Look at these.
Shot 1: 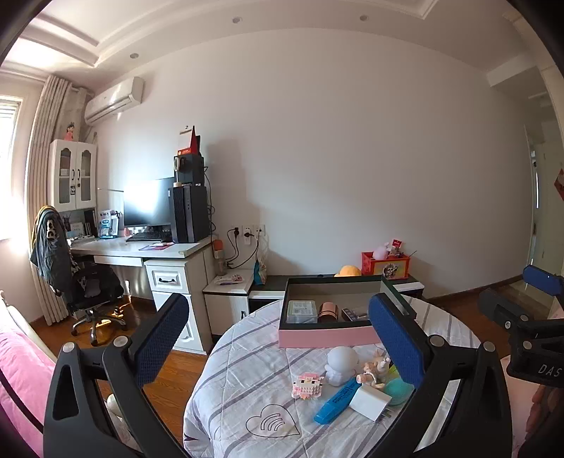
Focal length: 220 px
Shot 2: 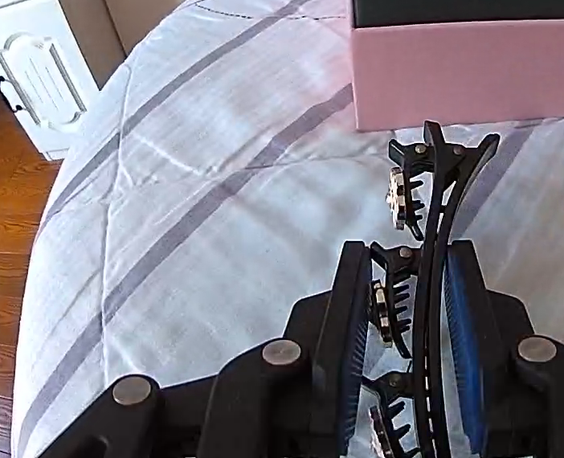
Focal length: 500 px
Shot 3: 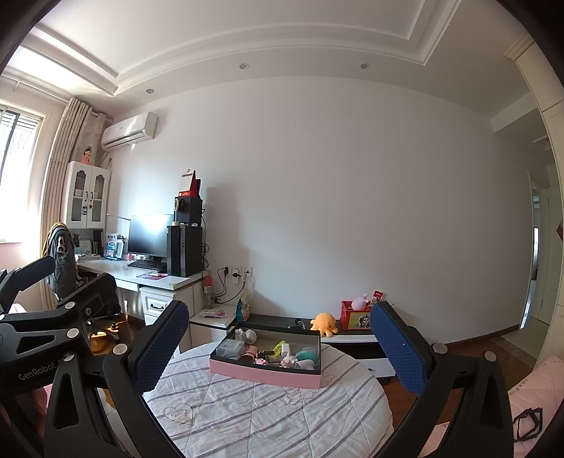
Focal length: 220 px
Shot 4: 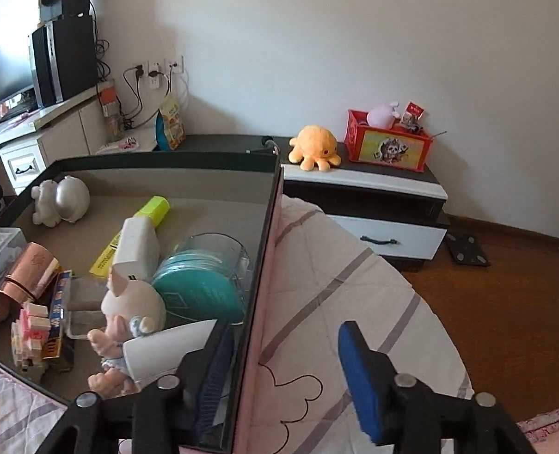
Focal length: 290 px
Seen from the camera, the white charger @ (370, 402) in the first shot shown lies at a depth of 0.19 meters.
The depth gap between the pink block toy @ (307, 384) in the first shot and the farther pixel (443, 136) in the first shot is 1.10 meters.
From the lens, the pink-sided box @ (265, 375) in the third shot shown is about 0.45 meters away.
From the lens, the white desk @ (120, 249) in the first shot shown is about 1.18 meters away.
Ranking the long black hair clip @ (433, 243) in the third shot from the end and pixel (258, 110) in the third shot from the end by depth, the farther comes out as pixel (258, 110) in the third shot from the end.
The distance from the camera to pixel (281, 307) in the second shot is 0.14 meters.
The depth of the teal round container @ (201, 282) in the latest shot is 0.15 meters.
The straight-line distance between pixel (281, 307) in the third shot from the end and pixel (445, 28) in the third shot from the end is 0.10 meters.
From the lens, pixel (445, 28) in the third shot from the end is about 0.14 meters away.
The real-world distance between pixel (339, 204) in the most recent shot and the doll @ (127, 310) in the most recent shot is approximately 0.96 meters.
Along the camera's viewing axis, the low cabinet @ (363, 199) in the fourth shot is 1.04 meters out.
